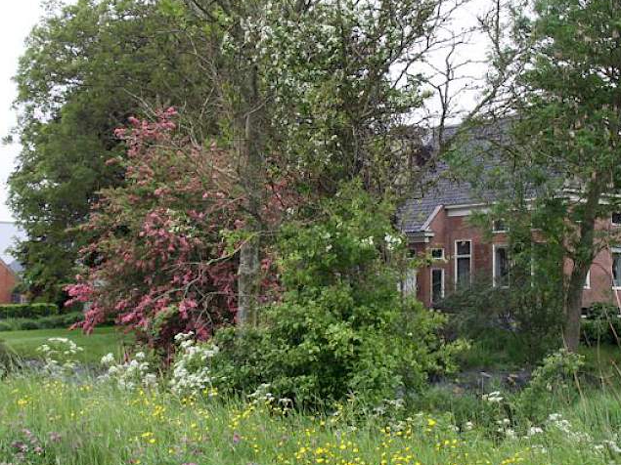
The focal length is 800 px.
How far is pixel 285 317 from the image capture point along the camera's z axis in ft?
28.6

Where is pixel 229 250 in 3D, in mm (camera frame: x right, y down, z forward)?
(-1121, 249, 10982)

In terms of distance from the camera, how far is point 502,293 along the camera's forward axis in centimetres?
1939

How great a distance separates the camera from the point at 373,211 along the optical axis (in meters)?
9.36

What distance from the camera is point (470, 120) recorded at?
1154cm

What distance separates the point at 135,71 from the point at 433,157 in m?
17.6

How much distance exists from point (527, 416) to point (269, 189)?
4593 mm

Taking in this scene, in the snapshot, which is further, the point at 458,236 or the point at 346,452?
the point at 458,236

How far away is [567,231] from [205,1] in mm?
9697

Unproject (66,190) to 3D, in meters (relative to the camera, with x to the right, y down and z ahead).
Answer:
(-8.42, -1.44, 27.19)

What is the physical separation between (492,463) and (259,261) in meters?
8.11

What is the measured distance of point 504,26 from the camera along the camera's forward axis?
1335 centimetres

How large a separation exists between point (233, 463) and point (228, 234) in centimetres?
504

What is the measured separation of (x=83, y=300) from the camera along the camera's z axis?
55.6 ft

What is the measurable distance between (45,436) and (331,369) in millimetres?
3131

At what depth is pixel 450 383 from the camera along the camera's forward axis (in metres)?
13.6

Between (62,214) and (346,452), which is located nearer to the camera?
(346,452)

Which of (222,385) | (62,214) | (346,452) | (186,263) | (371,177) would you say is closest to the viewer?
(346,452)

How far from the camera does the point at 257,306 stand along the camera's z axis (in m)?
10.7

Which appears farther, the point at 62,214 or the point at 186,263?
the point at 62,214

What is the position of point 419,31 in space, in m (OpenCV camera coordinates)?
(1.42, -2.65, 10.65)

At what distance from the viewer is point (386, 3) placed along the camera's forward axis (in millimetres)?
10466

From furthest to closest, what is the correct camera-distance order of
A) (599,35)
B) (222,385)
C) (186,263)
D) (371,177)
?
(599,35) → (186,263) → (371,177) → (222,385)
